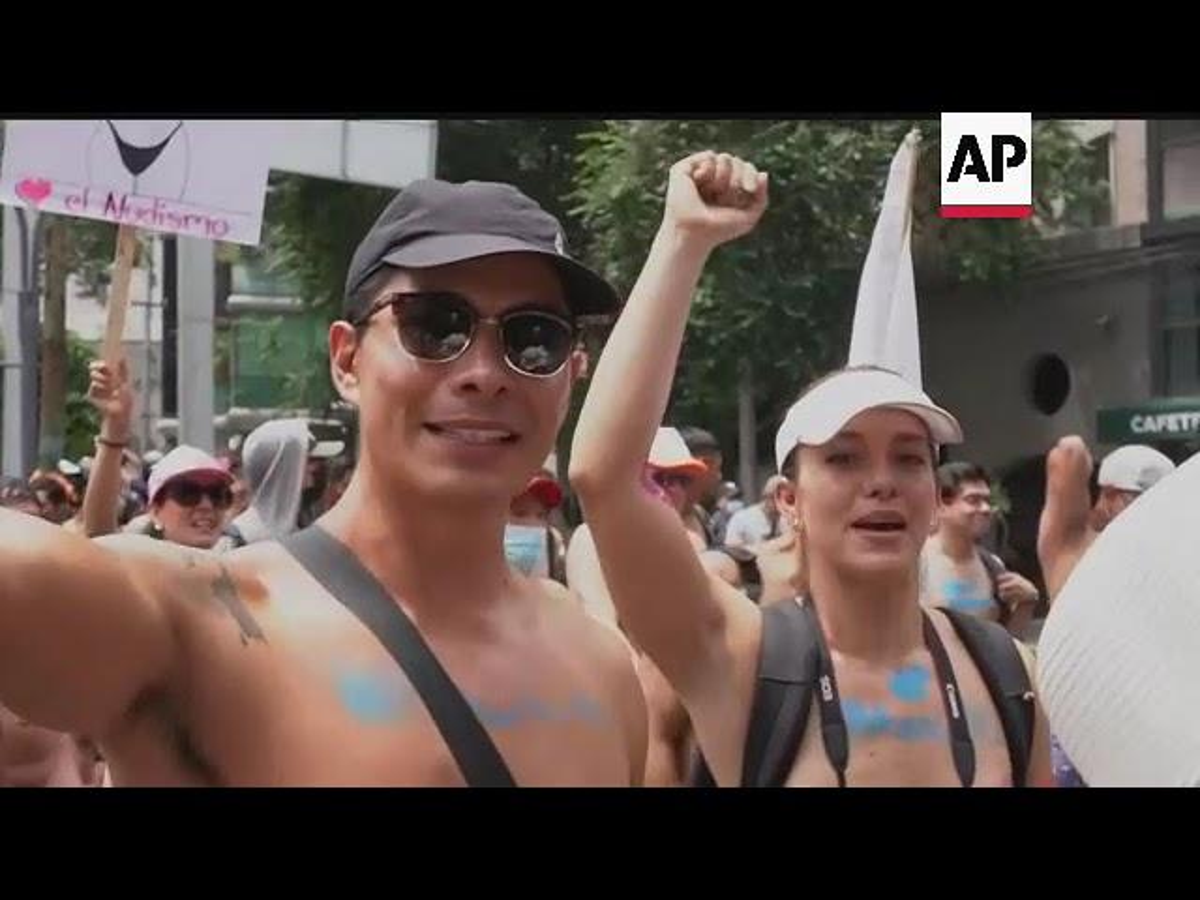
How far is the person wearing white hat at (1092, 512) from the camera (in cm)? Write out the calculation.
Edge pixels: (1172, 461), (1047, 596)
Actual span: about 28.7 cm
Span in the image = sqrt((1172 - 1047)^2 + (596 - 461)^2) = 184 px
Focal length: about 1940 px
Depth = focal length * actual span / span in the image = 1940 * 28.7 / 184 = 302.6 cm
